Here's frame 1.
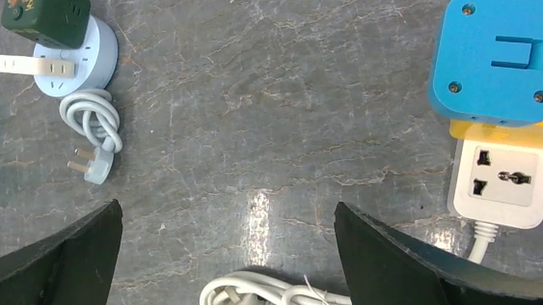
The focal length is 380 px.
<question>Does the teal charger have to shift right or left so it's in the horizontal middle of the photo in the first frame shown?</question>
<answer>Left</answer>
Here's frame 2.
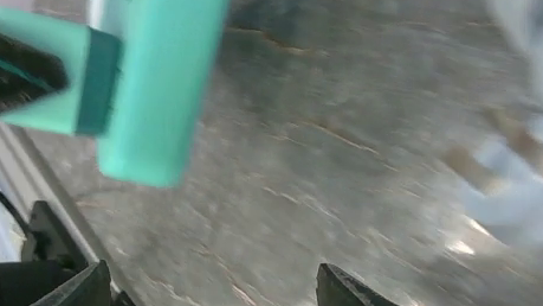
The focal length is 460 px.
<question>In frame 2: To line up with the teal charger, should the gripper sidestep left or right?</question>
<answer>Left</answer>
